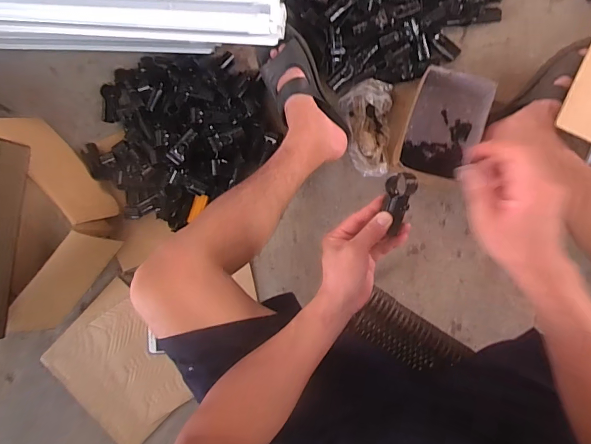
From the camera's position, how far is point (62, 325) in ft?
3.25

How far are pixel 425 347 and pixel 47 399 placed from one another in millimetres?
1004

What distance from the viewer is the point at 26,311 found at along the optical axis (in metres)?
0.91

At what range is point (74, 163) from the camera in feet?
2.89

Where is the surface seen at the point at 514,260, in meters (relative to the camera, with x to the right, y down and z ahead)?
(0.223, 0.039, 0.399)

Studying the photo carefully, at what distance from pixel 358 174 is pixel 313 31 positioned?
12.73 inches

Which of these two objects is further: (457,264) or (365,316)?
(457,264)

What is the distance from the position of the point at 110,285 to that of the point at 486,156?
89.6 centimetres

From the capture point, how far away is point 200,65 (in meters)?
0.85

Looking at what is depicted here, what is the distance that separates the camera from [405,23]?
30.30 inches

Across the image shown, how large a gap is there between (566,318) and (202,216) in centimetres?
49.8

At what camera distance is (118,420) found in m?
0.98

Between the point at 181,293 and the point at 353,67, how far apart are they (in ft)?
1.85

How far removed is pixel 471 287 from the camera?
2.675 ft

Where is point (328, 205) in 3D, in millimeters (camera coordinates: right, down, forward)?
(72, -37, 861)

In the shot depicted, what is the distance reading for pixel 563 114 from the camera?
25.34 inches

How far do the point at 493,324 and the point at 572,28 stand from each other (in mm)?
615

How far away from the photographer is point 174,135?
2.751ft

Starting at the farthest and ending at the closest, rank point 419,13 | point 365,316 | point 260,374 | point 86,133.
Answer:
1. point 86,133
2. point 419,13
3. point 365,316
4. point 260,374

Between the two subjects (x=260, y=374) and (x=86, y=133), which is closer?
(x=260, y=374)

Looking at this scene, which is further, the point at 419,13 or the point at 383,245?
the point at 419,13

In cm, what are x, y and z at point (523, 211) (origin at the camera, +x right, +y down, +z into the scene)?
(22.2, -1.0, 38.1)

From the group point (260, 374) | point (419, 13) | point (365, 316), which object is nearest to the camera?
point (260, 374)
